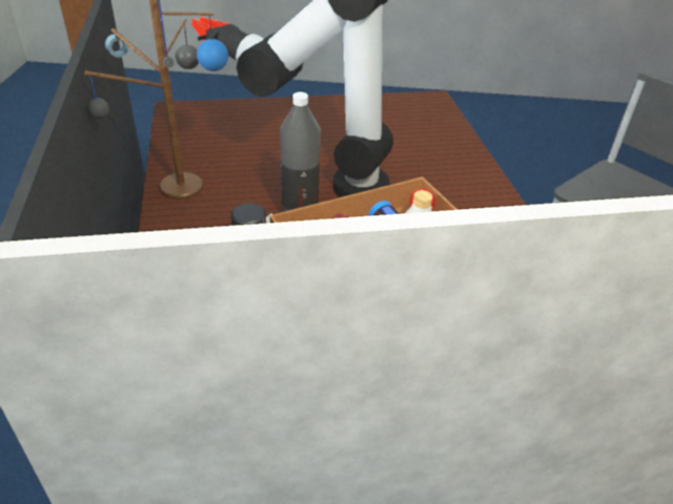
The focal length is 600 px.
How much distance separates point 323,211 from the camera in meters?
1.393

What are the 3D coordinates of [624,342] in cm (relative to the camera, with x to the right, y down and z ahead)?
(33.0, 10.4, 69.4)

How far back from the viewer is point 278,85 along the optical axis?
134.5 centimetres

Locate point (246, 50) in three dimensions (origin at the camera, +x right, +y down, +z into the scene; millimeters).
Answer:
(-197, -441, 1324)

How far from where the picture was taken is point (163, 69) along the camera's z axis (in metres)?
1.324

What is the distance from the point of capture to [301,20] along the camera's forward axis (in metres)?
1.288

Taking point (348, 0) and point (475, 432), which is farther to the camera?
point (348, 0)

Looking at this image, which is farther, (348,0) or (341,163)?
(341,163)

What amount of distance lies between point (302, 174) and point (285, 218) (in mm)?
105

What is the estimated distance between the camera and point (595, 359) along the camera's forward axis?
0.706m

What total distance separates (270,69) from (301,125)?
0.156 m

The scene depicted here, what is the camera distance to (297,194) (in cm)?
137.5

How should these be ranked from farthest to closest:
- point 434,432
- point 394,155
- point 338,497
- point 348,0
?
point 394,155 → point 348,0 → point 338,497 → point 434,432

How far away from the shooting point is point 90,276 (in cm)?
50.3

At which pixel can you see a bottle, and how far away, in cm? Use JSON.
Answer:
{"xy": [300, 156], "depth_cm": 131.2}

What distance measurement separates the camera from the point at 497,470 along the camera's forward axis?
2.756ft

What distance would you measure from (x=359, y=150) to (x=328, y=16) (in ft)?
1.013

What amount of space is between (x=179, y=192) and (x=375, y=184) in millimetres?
489

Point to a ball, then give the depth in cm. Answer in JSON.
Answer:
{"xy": [212, 55], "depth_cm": 128.3}
